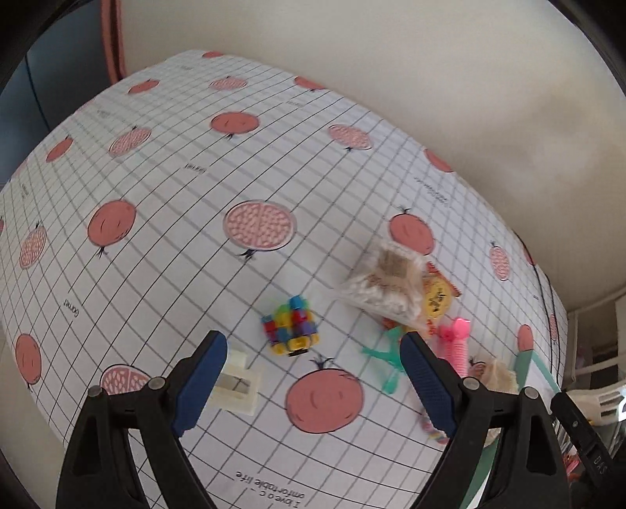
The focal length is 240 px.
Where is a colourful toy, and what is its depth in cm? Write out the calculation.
Location: (290, 329)
Edge pixels: (267, 337), (313, 318)
Span in the image = sqrt((313 - 267)**2 + (337 - 318)**2) = 50 px
True span ~ 4.2 cm
Distance = focal length * true span / span in the image = 240 * 4.2 / 50 = 20.2 cm
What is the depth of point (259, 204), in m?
0.240
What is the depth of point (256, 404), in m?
0.171
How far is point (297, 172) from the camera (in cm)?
26.9
